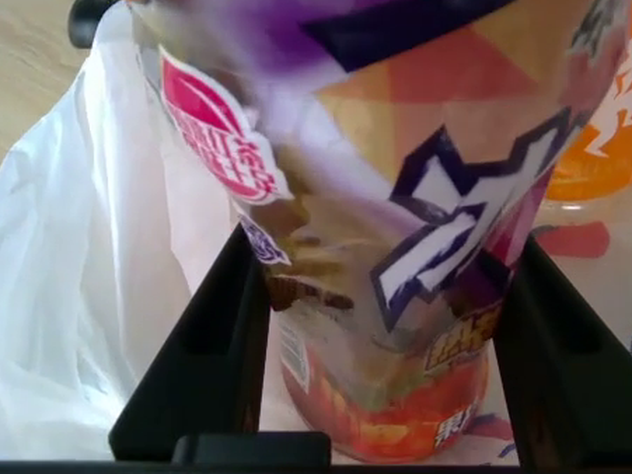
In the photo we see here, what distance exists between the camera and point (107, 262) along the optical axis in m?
0.151

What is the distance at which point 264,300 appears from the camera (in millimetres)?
100

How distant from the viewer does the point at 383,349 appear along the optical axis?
0.285 feet

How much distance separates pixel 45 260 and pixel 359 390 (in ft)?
0.335

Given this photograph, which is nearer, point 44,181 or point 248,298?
point 248,298

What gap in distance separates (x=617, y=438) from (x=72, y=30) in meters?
0.438

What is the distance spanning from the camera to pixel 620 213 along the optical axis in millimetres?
173

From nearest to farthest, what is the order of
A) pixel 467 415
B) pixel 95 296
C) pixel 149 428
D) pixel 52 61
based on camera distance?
pixel 149 428, pixel 467 415, pixel 95 296, pixel 52 61

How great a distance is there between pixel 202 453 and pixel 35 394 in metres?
0.091

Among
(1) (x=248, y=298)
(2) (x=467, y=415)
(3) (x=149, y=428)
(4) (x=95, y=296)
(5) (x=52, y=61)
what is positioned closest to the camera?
(3) (x=149, y=428)

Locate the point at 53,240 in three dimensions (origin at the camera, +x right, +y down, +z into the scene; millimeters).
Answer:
(-79, 1, 144)

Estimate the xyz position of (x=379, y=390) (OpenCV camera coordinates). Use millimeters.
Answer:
(14, 33, 98)

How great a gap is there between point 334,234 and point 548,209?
14.8cm

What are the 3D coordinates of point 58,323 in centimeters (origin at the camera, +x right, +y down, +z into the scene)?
(-7.5, 2.5, 14.0)

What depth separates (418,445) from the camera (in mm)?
119

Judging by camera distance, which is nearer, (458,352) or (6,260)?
(458,352)

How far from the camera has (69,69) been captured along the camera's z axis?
1.169 feet

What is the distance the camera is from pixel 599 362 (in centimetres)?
7.3

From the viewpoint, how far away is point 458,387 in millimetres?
104

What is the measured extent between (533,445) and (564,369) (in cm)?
1.8

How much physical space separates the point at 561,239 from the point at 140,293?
5.99 inches

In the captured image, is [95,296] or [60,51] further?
[60,51]

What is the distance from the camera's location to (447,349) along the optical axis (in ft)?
0.294
